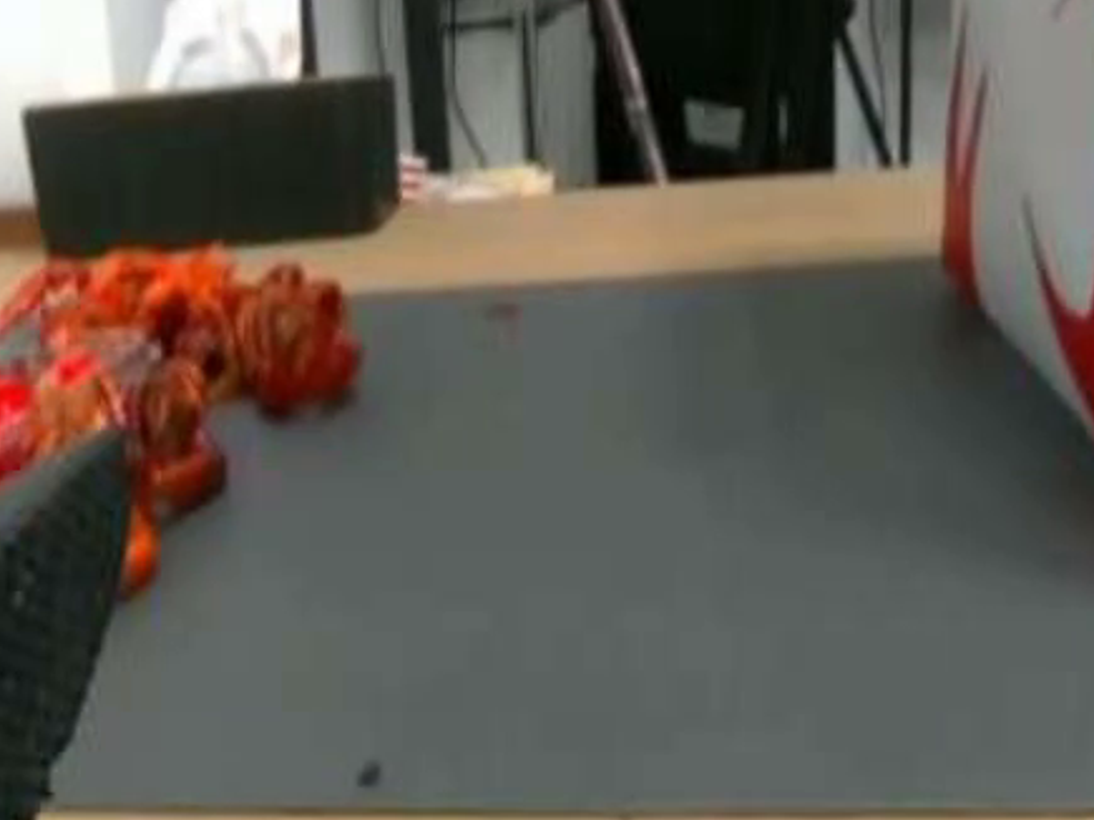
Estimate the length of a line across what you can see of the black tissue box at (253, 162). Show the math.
True size ≈ 23.7 cm
Edge pixels: (33, 181), (396, 151)
Apparent size = sqrt((396 - 33)^2 + (181 - 151)^2) = 364 px
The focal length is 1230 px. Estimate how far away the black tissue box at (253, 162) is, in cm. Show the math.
Distance from the camera = focal length * true size / apparent size = 1230 * 23.7 / 364 = 80.1 cm
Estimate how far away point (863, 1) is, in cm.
257.4
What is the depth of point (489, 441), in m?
0.440
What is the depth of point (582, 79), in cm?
264.2
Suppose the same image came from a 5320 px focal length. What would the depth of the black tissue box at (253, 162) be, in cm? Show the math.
Distance from the camera = focal length * true size / apparent size = 5320 * 23.7 / 364 = 346.4 cm
